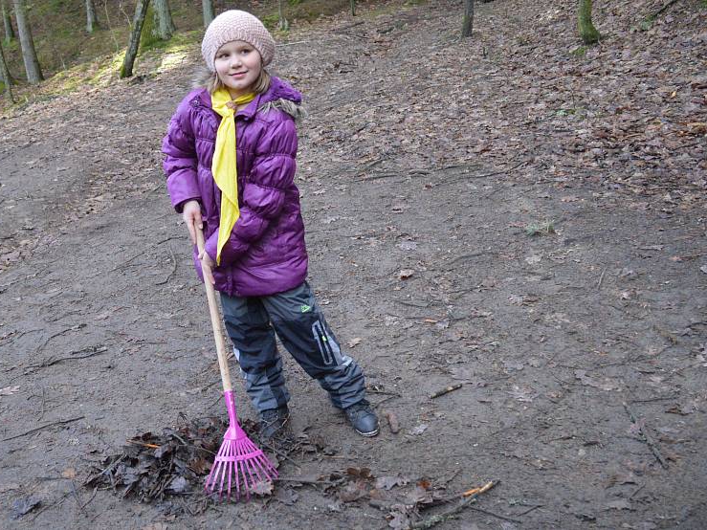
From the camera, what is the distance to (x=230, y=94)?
3308 mm

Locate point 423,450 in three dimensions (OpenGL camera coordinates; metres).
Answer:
(0.38, -1.00, -3.62)

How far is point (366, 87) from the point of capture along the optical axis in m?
12.0

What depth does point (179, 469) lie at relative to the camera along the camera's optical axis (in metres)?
3.41

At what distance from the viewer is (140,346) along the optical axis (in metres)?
5.15

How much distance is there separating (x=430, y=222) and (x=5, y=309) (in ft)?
13.6

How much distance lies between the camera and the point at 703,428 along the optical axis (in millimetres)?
3512

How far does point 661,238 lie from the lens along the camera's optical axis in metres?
5.60

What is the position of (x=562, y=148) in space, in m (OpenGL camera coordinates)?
(2.36, 1.32, -7.57)

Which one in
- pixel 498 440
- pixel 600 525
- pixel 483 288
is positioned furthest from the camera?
pixel 483 288

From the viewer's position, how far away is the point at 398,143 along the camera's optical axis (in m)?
8.91

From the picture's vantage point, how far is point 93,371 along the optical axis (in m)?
4.87

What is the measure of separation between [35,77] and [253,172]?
866 inches

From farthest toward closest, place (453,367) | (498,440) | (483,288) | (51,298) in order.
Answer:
1. (51,298)
2. (483,288)
3. (453,367)
4. (498,440)

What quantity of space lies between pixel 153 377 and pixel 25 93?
17853mm

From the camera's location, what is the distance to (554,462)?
3420mm

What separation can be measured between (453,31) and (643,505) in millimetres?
13848

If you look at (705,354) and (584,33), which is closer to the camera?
(705,354)

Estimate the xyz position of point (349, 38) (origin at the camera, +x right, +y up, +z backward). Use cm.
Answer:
(-10, 569, -1678)

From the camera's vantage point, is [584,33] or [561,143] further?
[584,33]

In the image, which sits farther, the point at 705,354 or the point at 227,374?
the point at 705,354

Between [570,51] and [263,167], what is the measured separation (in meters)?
8.97

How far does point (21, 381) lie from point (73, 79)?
15.3 meters
